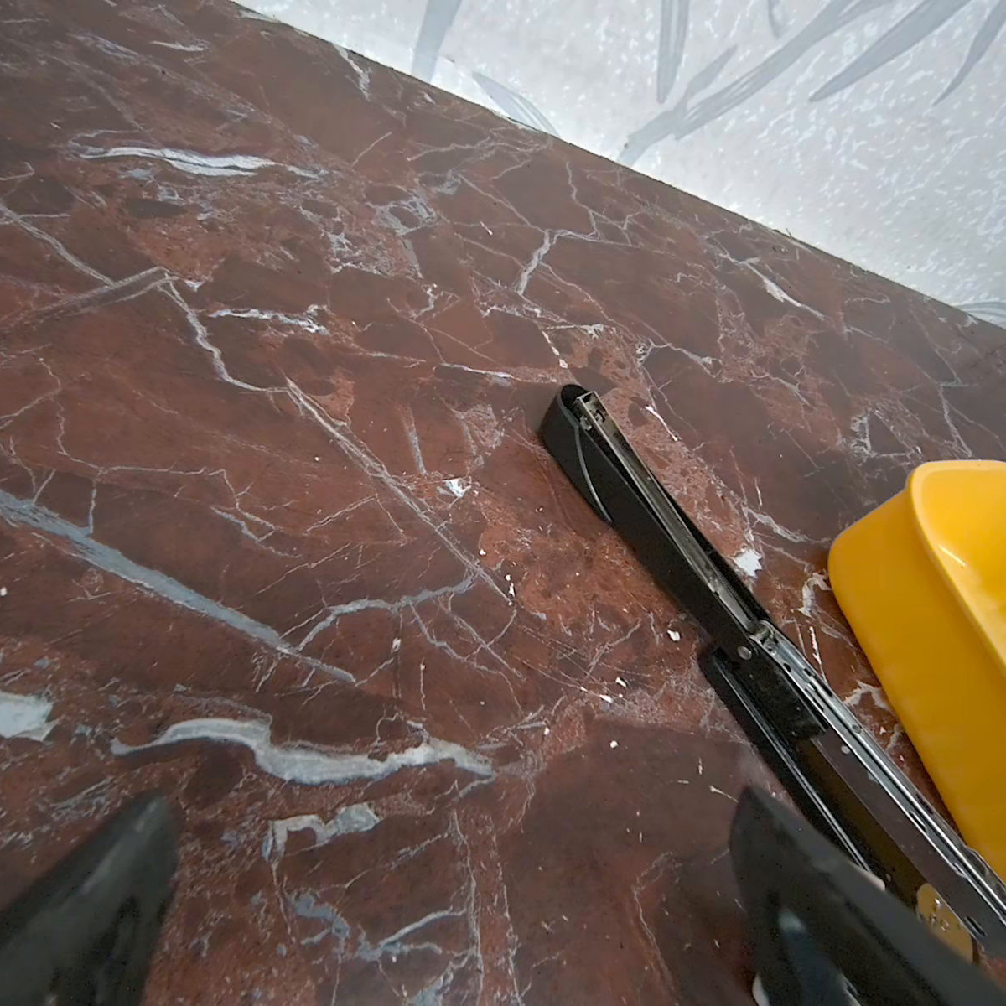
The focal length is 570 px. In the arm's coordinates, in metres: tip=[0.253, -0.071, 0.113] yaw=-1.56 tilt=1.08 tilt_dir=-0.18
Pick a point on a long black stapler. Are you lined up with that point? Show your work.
Long black stapler: at (693, 575)
Where the gripper would land if lowered vertically: (326, 863)
Gap right in the picture ≈ 0.153 m
Gap up in the picture ≈ 0.107 m
Picture right, in the arm's axes = (cos(yaw), sin(yaw)) = (cos(-1.56), sin(-1.56)) = (0.011, -1.000)
Picture up, in the arm's axes = (-sin(yaw), cos(yaw)) = (1.000, 0.011)
Move = gap right × picture right + gap up × picture up = 0.153 × (0.011, -1.000) + 0.107 × (1.000, 0.011) = (0.109, -0.152) m
Target = tip + move = (0.253, -0.071) + (0.109, -0.152) = (0.362, -0.223) m
Distance to move = √(0.109² + (-0.152)²) = 0.187 m
Lined up (within 0.02 m)? 0.187 ≥ 0.02, so no
